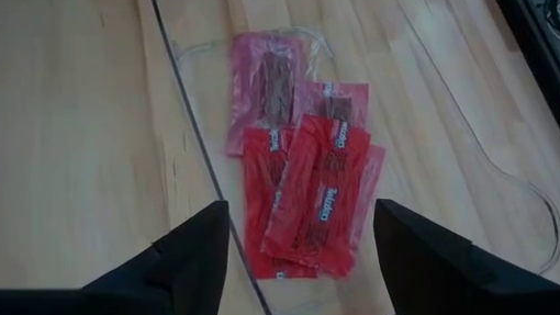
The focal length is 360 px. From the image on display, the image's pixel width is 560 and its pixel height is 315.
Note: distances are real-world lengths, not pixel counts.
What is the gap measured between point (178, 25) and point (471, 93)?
285mm

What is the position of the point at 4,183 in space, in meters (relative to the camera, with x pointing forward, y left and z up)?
(0.234, 0.189, -0.018)

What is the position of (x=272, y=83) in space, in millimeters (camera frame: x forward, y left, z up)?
(294, 6, 60)

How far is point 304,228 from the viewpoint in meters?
0.254

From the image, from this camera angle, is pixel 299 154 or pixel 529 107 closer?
pixel 299 154

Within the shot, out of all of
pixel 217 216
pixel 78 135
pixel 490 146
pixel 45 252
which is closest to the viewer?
pixel 217 216

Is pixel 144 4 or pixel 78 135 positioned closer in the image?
pixel 78 135

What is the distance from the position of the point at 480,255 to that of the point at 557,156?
367 mm

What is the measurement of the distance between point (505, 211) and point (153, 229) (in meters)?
0.296

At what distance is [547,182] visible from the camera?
0.345m

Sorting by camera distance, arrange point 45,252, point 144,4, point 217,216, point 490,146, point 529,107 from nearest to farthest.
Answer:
point 217,216, point 45,252, point 144,4, point 490,146, point 529,107

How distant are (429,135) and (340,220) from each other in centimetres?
13.0

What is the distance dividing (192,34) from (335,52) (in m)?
0.131

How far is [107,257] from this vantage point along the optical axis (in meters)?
0.235

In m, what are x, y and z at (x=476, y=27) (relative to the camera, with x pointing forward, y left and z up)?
(0.390, -0.209, 0.138)

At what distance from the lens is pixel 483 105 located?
0.358 meters

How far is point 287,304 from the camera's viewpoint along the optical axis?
10.02 inches

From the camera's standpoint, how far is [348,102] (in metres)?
0.298

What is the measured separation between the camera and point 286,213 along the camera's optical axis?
0.833 ft

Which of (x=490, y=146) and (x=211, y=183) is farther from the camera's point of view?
(x=490, y=146)

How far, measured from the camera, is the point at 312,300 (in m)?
0.259

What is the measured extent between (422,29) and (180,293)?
1.251 feet

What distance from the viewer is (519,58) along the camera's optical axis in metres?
0.391
